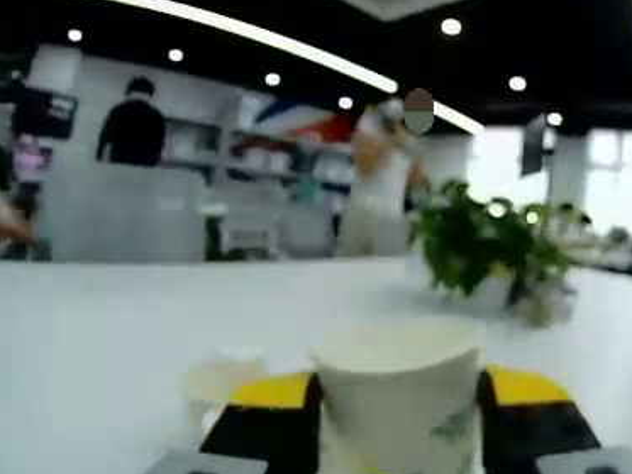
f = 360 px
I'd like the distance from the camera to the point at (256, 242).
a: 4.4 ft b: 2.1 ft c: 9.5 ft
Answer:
c
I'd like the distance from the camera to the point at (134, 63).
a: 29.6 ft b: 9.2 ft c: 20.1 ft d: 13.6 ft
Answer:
d
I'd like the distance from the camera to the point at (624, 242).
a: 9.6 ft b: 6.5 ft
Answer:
a
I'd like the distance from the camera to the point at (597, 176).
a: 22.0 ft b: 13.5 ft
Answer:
b
